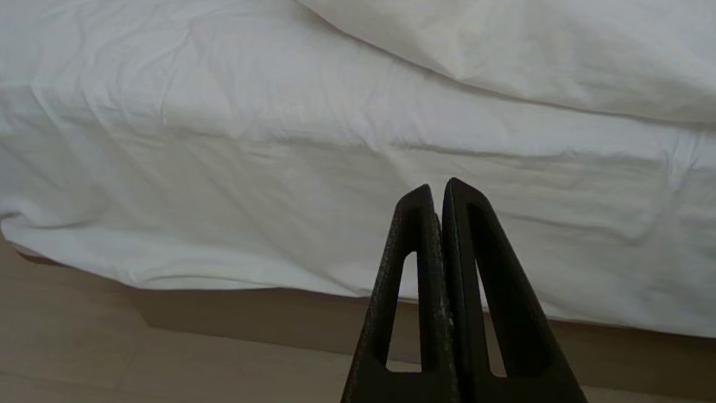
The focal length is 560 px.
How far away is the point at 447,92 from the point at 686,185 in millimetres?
244

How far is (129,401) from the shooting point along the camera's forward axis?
0.96 metres

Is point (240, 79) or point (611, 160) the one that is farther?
point (240, 79)

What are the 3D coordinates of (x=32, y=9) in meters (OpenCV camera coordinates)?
(-0.401, -0.236, 0.732)

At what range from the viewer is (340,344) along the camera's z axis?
980 mm

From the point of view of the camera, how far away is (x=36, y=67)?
666 millimetres

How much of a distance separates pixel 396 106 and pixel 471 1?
0.12m

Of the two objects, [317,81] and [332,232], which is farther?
[332,232]

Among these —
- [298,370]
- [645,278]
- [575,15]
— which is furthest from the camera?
[298,370]

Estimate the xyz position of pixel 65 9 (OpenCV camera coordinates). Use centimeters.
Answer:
(-35.7, -23.5, 72.2)

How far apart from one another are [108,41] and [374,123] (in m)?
0.33

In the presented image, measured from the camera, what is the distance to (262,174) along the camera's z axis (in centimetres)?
62.6

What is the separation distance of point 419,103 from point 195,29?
0.951 feet

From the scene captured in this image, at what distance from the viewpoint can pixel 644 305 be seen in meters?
0.60

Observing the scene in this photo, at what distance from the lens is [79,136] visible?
66.7 cm

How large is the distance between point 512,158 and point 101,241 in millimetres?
552

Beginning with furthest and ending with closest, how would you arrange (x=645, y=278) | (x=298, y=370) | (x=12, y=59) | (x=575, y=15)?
1. (x=298, y=370)
2. (x=12, y=59)
3. (x=645, y=278)
4. (x=575, y=15)

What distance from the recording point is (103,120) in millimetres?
645

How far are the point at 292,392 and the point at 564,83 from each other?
67.2 centimetres

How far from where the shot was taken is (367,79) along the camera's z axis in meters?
0.59

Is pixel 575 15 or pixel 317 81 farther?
pixel 317 81

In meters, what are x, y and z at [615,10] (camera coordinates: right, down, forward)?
(0.231, -0.170, 0.499)

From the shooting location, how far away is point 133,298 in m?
1.05
